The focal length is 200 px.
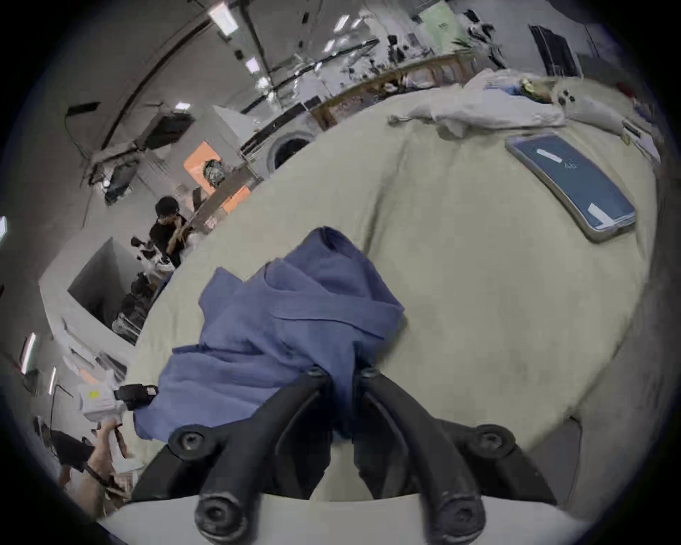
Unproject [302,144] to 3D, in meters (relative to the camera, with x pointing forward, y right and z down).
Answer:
(1.337, -0.296, -0.983)

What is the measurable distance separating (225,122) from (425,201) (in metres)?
7.01

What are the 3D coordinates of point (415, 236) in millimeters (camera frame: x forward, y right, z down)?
(155, 61, -29)

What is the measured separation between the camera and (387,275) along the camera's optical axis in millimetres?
154

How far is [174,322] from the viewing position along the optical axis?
415 millimetres

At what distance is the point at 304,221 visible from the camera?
28.2cm

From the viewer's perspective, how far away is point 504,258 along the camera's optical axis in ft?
0.34

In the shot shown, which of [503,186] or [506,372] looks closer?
[506,372]

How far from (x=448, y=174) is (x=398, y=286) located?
0.441 feet

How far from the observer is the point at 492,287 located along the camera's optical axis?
0.329 ft

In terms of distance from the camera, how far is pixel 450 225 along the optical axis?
5.52 inches

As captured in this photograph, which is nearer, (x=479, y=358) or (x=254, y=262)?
(x=479, y=358)

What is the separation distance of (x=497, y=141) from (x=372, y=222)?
0.620 feet

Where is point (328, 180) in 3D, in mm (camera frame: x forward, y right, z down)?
(334, -21, -163)

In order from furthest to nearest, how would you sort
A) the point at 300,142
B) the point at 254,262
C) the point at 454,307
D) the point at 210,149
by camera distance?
the point at 210,149 → the point at 300,142 → the point at 254,262 → the point at 454,307

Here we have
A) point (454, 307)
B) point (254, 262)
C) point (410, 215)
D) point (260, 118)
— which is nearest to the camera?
point (454, 307)

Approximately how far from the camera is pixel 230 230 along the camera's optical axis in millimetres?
572

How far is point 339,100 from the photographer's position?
3.806 ft

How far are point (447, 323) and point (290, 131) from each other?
1.61m

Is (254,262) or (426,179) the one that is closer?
(426,179)

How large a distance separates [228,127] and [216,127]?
0.39 metres

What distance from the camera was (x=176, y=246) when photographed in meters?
1.54

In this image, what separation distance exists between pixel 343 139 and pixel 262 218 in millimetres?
338
